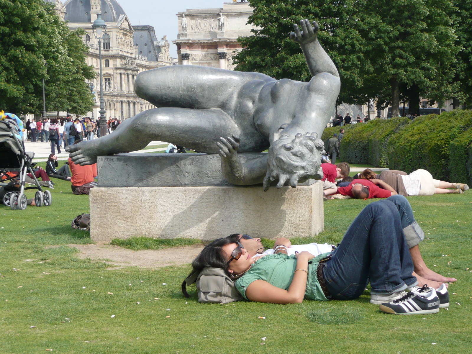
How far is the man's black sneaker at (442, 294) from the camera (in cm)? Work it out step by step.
Edge pixels: (441, 284), (447, 307)
Real span across the view ≈ 14.8 cm
Span in pixels = √((447 − 441)² + (307 − 284)²) = 24 px
Focal length ≈ 610 px
Depth = focal length × real span ÷ span in pixels = 610 × 14.8 ÷ 24 = 376.2 cm
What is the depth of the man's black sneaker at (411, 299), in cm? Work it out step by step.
Edge pixels: (379, 305), (439, 302)
Real span across the view ≈ 36.5 cm
Span in pixels = √((439 − 379)² + (305 − 302)²) = 60 px
Depth = focal length × real span ÷ span in pixels = 610 × 36.5 ÷ 60 = 371.1 cm
